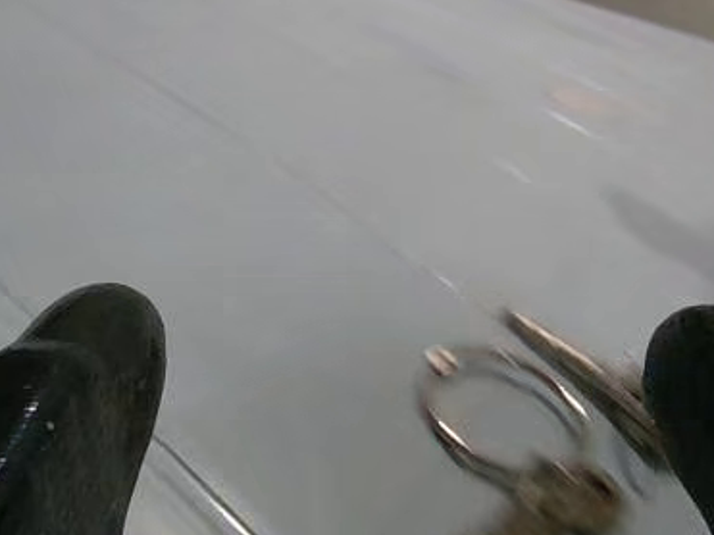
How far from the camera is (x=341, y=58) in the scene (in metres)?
0.407

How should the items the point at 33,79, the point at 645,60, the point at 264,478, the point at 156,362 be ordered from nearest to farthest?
the point at 156,362, the point at 264,478, the point at 33,79, the point at 645,60

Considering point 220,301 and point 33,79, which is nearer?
point 220,301

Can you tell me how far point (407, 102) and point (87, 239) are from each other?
0.688 feet

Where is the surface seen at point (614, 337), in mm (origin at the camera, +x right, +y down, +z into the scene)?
(80, 22, 243)

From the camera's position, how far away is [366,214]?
10.47 inches

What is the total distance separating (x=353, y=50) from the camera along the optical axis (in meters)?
0.428

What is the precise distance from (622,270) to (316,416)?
16.1 centimetres

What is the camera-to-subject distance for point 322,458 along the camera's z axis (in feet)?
0.540

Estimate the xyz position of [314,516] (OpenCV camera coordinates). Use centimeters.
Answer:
(-0.8, 4.8, 15.2)

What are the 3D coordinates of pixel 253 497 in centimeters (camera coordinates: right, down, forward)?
(-2.0, 4.4, 15.1)

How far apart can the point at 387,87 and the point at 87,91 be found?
0.157m

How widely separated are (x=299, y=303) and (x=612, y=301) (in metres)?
0.116

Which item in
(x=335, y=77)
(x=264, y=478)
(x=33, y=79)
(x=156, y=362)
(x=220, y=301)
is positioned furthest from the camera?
(x=335, y=77)

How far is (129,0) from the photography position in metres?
0.388

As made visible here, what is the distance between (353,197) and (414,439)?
0.384 ft

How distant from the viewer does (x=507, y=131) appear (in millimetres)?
386

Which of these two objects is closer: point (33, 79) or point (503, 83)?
point (33, 79)

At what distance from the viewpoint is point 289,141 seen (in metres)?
0.299

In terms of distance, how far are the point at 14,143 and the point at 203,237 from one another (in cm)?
6.8

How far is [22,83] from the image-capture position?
0.892 ft

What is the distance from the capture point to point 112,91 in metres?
0.290

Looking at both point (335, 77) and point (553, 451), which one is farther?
point (335, 77)
